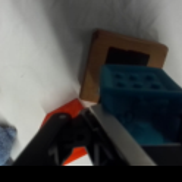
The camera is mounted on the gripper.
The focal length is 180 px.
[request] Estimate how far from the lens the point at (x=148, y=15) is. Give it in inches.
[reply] That's 8.5 inches.
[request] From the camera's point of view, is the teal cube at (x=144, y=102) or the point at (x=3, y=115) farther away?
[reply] The point at (x=3, y=115) is deeper.
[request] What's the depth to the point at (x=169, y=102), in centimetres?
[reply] About 10.9 centimetres.
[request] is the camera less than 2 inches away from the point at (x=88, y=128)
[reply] No.
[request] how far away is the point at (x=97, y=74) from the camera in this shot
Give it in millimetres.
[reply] 206 millimetres.
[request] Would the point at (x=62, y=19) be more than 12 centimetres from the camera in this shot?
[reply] Yes.
